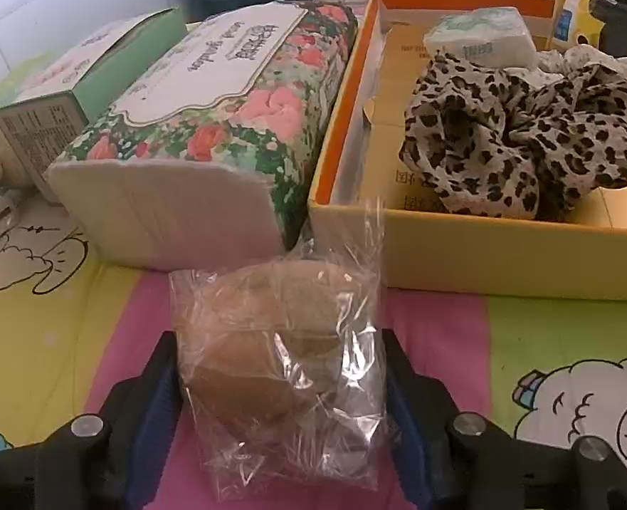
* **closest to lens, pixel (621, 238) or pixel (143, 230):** pixel (621, 238)
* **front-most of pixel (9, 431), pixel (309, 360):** pixel (309, 360)
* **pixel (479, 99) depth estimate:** 14.7cm
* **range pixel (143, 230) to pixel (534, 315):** 13.2cm
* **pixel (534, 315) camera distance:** 12.7cm
